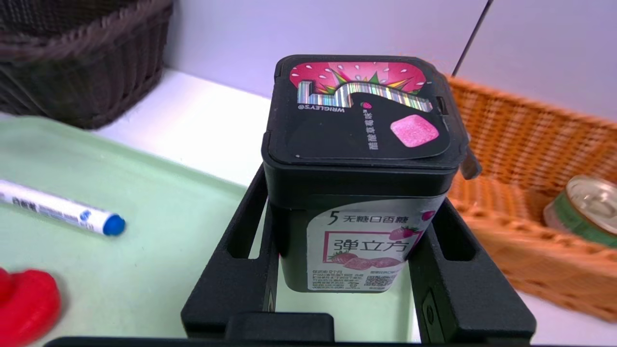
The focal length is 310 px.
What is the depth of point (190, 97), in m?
0.376
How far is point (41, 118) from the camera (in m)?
0.285
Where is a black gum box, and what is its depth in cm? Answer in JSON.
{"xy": [365, 147], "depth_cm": 6.5}
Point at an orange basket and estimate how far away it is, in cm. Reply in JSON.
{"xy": [541, 143], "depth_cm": 31.2}
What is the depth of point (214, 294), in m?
0.067
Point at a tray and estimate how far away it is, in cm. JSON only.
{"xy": [127, 276], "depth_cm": 20.8}
